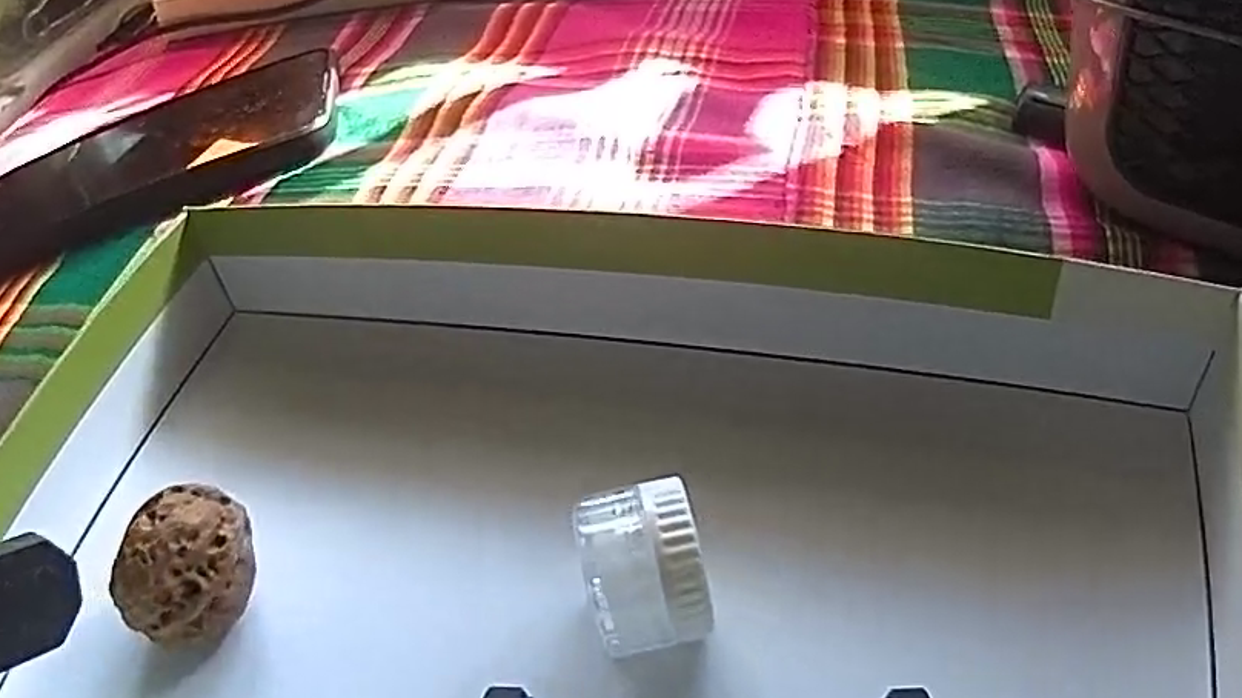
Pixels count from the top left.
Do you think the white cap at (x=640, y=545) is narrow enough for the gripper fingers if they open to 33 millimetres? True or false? True
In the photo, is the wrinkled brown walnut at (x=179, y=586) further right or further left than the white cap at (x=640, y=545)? Left
